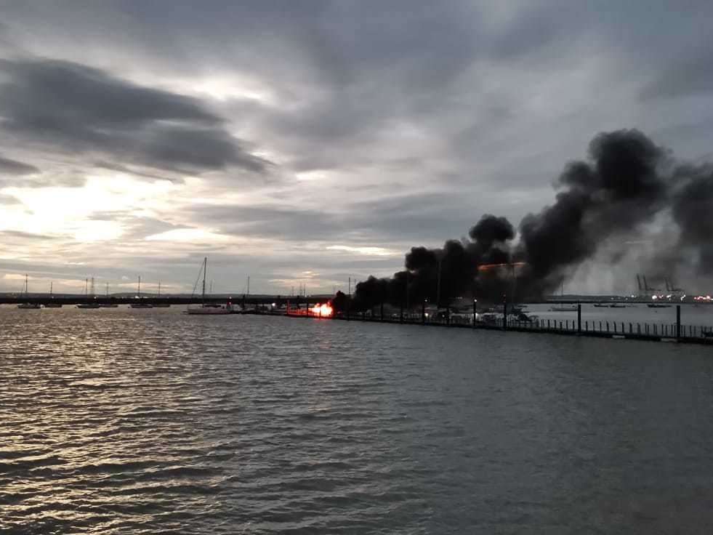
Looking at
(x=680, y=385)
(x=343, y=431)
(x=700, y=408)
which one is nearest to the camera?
(x=343, y=431)

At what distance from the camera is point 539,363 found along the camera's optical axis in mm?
55025

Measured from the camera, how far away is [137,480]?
60.6ft

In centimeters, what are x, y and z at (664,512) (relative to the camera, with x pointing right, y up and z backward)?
(739, -589, -1569)

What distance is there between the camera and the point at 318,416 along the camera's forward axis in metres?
29.0

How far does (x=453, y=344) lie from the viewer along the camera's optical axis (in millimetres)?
78970

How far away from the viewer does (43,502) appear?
16.4 meters

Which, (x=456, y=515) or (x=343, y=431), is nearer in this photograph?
(x=456, y=515)

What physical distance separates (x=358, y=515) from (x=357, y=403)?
17.0m

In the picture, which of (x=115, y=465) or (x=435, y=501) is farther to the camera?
(x=115, y=465)

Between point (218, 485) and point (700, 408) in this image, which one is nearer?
point (218, 485)

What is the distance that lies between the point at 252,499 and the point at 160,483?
3163 mm

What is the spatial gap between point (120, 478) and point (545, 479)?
39.2 ft

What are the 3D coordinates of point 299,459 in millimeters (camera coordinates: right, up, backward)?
(-1789, -6012, -20896)

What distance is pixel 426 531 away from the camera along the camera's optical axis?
574 inches

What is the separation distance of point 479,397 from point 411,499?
744 inches

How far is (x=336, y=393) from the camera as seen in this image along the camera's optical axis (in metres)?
36.2

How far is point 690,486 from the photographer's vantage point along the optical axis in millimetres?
17911

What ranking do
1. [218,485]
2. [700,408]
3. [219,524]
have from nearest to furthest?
[219,524]
[218,485]
[700,408]

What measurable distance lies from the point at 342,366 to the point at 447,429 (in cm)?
2590

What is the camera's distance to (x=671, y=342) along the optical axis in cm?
7781

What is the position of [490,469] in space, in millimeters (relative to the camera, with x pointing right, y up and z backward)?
(4037, -6084, -19892)

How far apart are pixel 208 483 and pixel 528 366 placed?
38.7 meters
